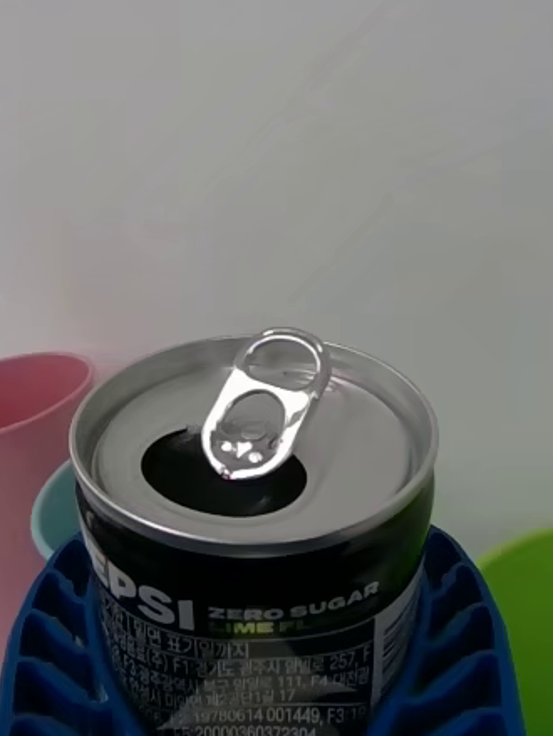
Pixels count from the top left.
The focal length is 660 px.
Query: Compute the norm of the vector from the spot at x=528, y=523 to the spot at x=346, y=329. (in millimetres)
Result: around 144 mm
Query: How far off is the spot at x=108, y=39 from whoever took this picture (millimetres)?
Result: around 420 mm
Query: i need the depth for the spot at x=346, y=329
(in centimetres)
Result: around 38.7 cm
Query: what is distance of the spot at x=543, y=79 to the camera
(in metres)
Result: around 0.262 m
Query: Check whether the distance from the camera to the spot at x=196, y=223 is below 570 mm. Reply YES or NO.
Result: YES
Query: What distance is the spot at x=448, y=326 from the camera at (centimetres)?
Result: around 34.1 cm
